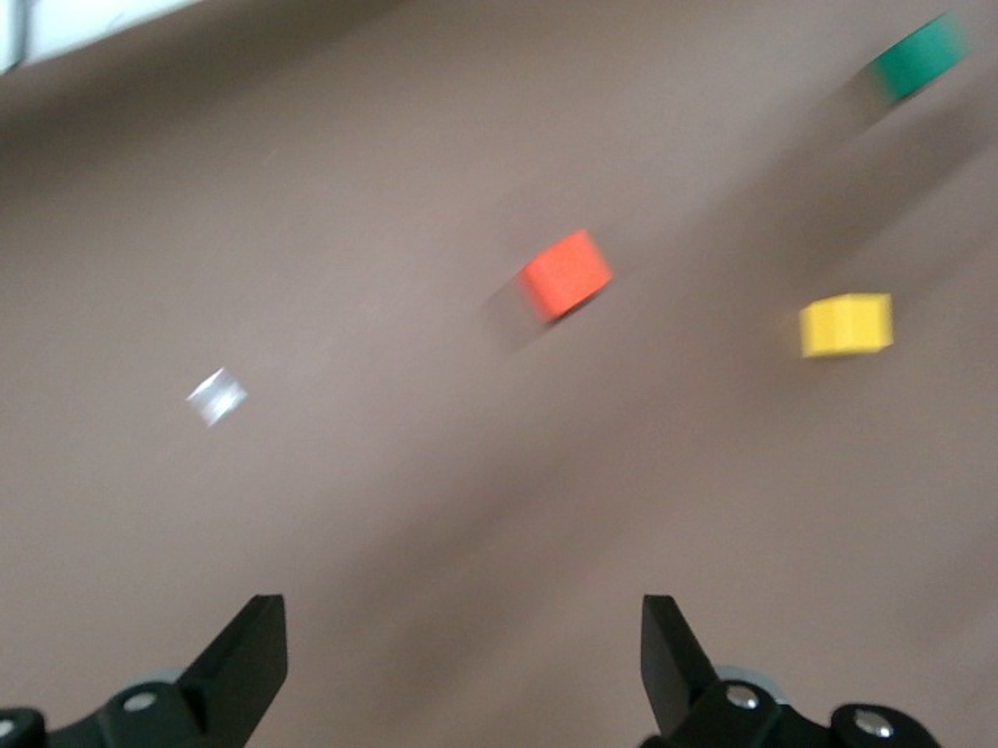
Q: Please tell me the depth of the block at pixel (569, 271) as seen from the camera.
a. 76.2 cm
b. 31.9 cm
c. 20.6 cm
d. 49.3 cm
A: d
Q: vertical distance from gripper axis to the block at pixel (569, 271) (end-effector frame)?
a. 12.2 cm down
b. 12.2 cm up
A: b
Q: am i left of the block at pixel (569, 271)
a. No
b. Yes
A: b
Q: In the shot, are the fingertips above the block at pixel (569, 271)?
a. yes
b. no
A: b
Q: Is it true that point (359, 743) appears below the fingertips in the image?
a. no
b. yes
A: b
